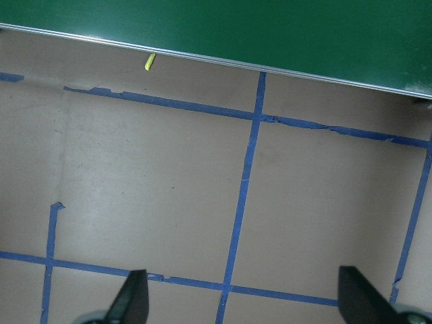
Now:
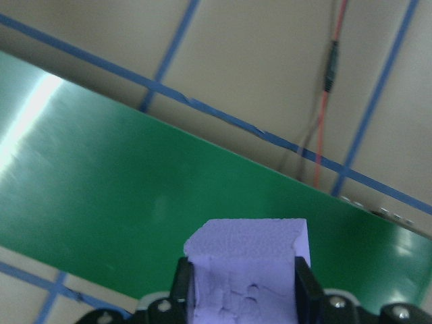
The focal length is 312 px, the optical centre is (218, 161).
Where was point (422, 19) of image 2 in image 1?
out of view
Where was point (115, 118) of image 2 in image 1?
out of view
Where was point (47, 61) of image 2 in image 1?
out of view
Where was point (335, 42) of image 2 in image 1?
out of view
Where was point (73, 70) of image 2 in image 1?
out of view
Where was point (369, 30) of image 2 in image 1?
out of view
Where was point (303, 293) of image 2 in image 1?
on the gripper
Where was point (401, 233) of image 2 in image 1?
out of view
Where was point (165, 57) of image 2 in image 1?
out of view
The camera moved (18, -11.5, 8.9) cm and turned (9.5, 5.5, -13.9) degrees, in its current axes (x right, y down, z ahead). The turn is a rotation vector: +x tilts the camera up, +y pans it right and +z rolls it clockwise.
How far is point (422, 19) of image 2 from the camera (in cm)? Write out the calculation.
Match in image 1: out of view, so can't triangulate
Depth by eye ≈ 37.1 cm
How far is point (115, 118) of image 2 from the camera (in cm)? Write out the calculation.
Match in image 1: out of view, so can't triangulate
Depth by eye ≈ 26.6 cm
